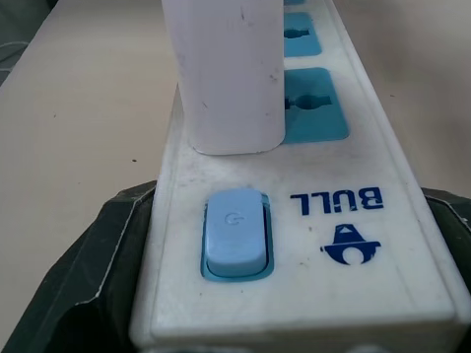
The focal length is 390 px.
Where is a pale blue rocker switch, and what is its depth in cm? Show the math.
Location: (234, 231)
Endpoints: (232, 190), (236, 276)
Apparent span = sqrt((236 - 232)^2 + (276 - 190)^2) = 86 px
True span: about 1.6 cm
Distance from the camera = focal length * true span / apparent span = 390 * 1.6 / 86 = 7.3 cm
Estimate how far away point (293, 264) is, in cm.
6.7
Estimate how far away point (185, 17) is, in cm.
6.8
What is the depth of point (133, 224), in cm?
7.2
